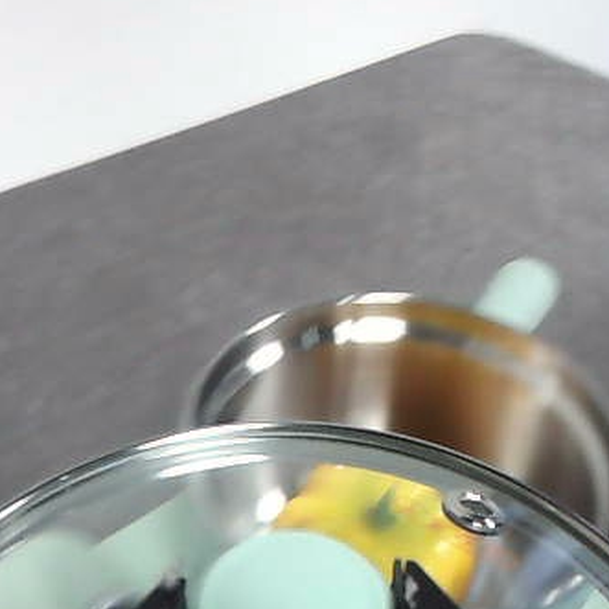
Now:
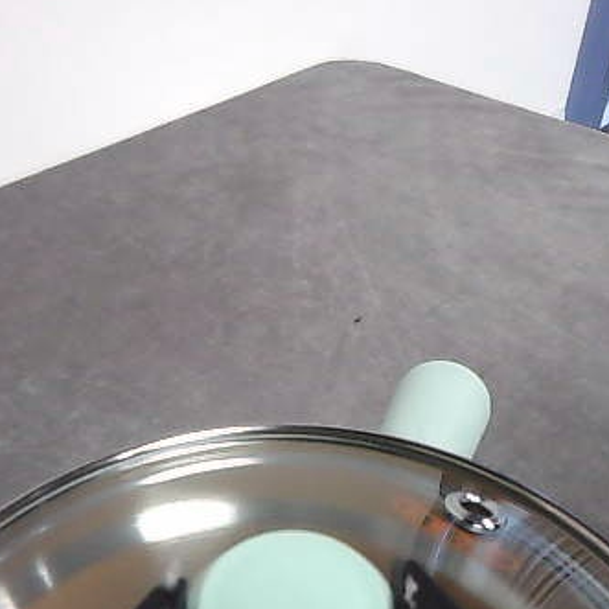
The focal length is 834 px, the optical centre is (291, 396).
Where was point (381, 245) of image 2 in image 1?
[492, 194]
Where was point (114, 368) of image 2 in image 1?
[279, 270]
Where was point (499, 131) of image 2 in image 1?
[606, 105]
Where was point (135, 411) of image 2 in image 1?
[294, 300]
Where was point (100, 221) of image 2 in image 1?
[267, 160]
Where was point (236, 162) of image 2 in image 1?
[377, 118]
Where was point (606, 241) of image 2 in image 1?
out of view
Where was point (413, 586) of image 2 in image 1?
on the gripper
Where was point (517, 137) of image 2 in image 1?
out of view
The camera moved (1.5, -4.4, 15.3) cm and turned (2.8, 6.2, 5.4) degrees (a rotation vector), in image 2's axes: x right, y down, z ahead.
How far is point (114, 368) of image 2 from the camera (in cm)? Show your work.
Match in image 1: (279, 270)
Lens distortion: small
Corrected for the turn = (279, 270) rotated by (-2.8, -6.2, -5.4) degrees = (179, 316)
Shift in x = 179 - 114 = 65 px
Pixels from centre = 179 - 291 = -112 px
Depth = (focal length * move right - pixels from centre * move ahead) / shift = (834 * 1.5 - (-112) * 15.3) / 65 = (1251 - (-1713.6)) / 65 = 2964.6 / 65 = 45.6 cm
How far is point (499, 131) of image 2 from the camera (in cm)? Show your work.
Match in image 1: (606, 105)
Lens distortion: small
Corrected for the turn = (606, 105) rotated by (-2.8, -6.2, -5.4) degrees = (477, 136)
Shift in x = 477 - 499 = -22 px
Pixels from centre = 477 - 291 = 186 px
Depth = (focal length * move right - pixels from centre * move ahead) / shift = (834 * 1.5 - 186 * 15.3) / (-22) = (1251 - 2845.8) / (-22) = -1594.8 / (-22) = 72.5 cm
